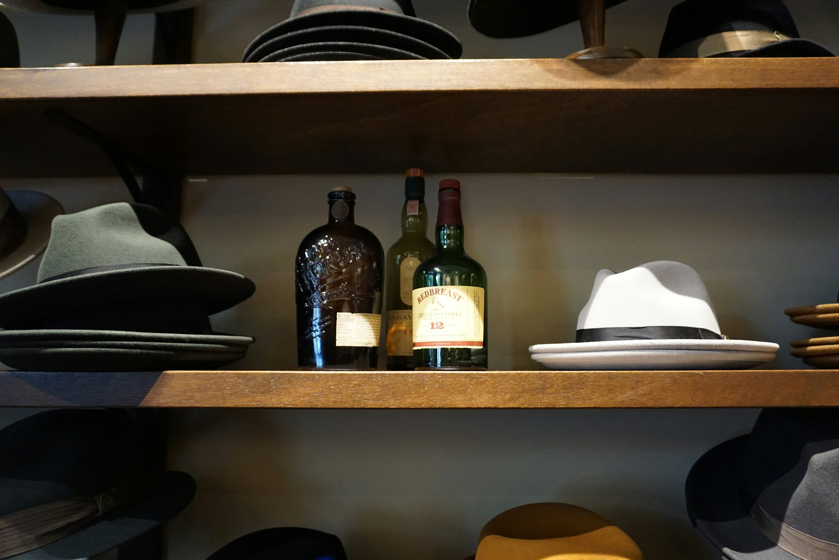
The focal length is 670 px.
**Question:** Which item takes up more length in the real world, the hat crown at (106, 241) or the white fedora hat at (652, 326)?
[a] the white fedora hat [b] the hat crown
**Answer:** [a]

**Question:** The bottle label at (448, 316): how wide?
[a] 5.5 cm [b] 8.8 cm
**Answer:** [b]

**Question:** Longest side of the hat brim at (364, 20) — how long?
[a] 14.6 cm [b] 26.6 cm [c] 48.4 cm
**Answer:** [b]

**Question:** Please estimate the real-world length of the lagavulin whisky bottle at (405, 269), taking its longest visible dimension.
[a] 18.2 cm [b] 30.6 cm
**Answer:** [b]

